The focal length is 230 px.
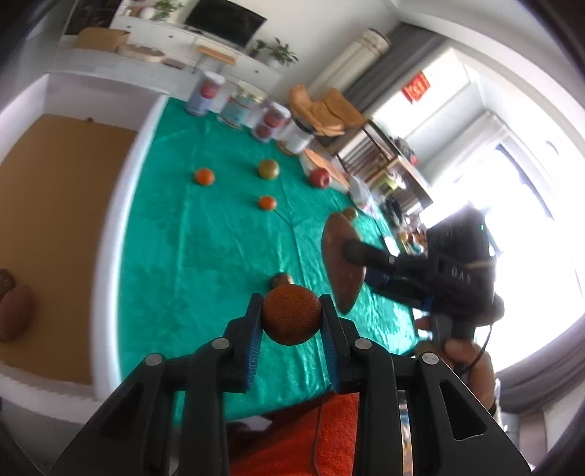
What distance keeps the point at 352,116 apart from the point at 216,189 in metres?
2.422

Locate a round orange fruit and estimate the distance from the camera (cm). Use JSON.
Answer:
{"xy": [291, 315], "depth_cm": 10.4}

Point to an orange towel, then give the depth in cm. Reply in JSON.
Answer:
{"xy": [304, 436], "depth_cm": 24.5}

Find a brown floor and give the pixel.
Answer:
(55,219)

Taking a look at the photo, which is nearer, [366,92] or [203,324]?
[203,324]

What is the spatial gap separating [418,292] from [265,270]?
0.252 m

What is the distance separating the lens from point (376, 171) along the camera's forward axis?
220.6 centimetres

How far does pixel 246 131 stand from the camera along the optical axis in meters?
0.620

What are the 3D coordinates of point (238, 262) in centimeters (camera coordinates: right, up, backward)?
(-8.5, -3.3, -36.0)

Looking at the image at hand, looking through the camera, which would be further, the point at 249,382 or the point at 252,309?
the point at 252,309

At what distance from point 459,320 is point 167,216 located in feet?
1.318

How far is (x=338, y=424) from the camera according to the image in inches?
10.15

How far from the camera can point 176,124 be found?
43.5 cm

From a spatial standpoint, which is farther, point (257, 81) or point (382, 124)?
point (382, 124)

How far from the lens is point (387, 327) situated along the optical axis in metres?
0.536

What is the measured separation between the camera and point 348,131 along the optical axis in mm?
2494

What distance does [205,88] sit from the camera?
0.439 m

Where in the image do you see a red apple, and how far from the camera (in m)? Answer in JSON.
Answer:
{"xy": [321, 177], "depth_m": 0.650}

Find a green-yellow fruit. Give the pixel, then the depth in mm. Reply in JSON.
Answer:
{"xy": [269, 169], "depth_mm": 513}

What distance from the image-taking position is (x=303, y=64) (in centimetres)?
229.7

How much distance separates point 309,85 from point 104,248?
3169mm

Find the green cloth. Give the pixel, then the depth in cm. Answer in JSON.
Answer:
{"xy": [219, 237], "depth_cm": 36.3}

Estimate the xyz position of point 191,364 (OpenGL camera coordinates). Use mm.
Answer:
(-34, -42, -64)
